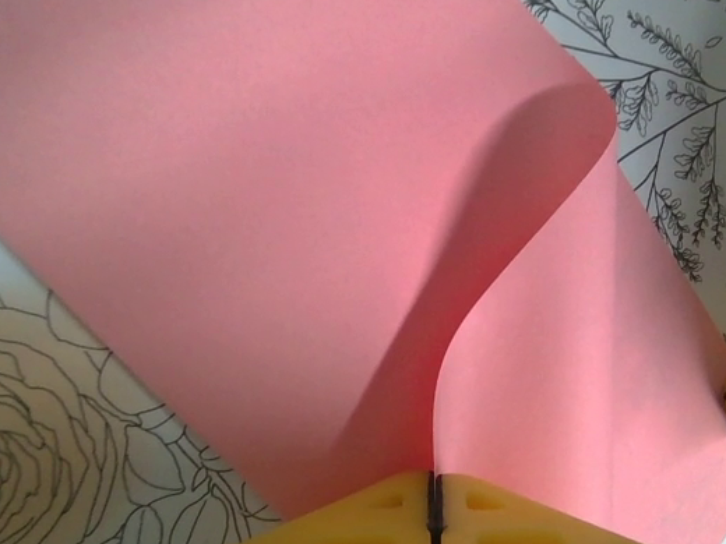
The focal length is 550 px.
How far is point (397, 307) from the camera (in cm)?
9.6
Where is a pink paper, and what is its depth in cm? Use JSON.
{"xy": [275, 173], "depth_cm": 8.8}
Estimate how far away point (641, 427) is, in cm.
12.1
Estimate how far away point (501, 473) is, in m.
0.103
